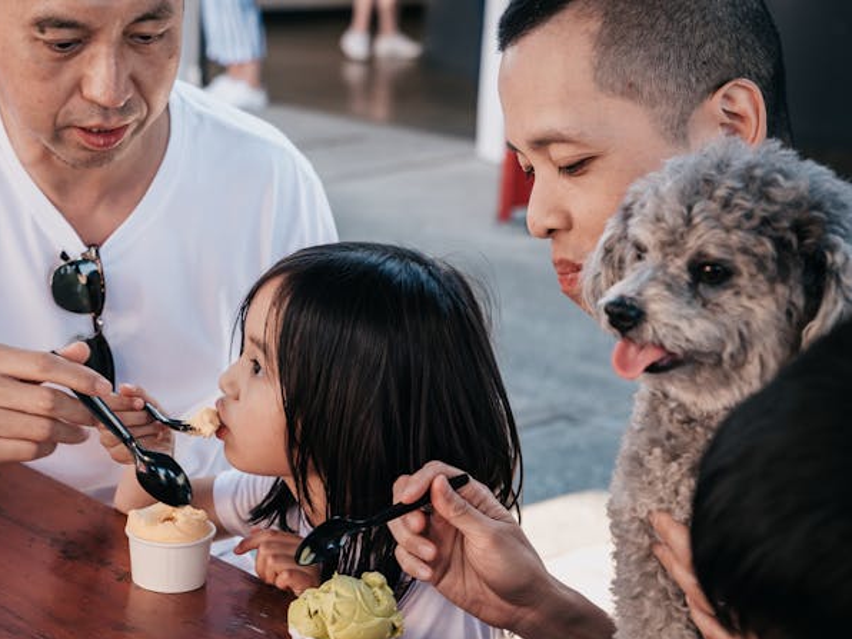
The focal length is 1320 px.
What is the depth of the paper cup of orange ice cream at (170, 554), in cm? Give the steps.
Opposite edges: (125, 531), (216, 531)
Physical size ~ 9.4 cm
Apparent size = 216 - 125 = 91 px
Distance = focal length * physical size / apparent size = 1320 * 9.4 / 91 = 136.4 cm
